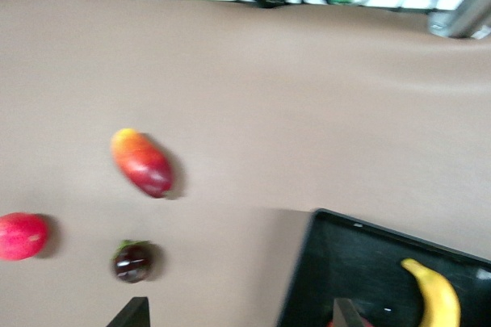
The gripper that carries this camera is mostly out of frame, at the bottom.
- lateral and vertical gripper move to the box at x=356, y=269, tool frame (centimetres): right by 15.4 / down by 7.5
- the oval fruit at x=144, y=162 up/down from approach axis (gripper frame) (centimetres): up by 8.5
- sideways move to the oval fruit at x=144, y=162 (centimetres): left by 16.0
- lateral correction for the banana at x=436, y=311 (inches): right by 9.9
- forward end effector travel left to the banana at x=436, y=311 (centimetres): 25.5
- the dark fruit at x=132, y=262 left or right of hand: left
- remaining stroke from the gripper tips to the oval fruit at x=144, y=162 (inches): 11.7
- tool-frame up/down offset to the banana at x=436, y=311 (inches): down by 4.7
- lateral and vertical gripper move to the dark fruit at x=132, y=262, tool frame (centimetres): left by 18.1 / down by 6.2
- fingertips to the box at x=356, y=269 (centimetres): 34.8
